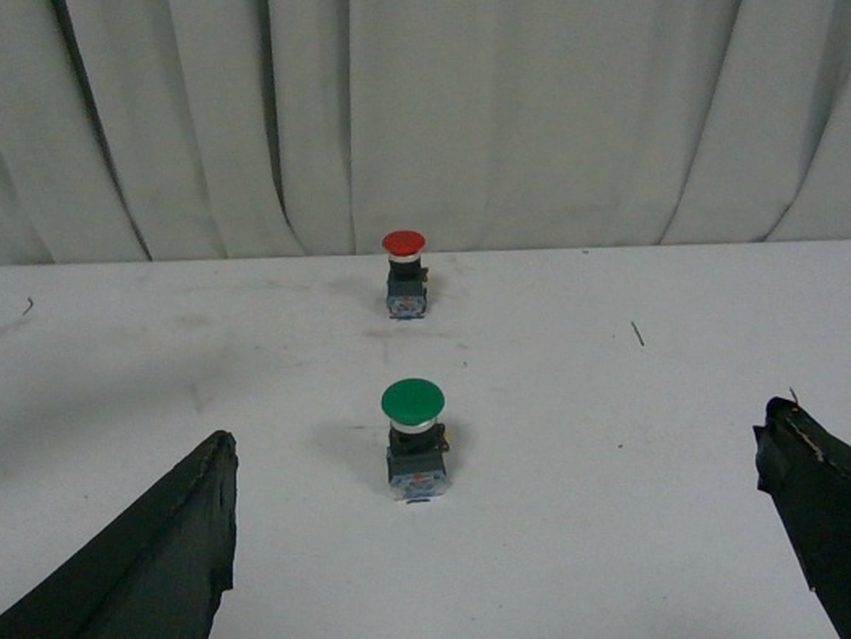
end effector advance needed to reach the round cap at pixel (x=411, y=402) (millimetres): 226
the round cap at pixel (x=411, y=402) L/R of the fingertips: left
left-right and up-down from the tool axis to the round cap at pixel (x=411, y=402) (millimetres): left: 15 / down: 183
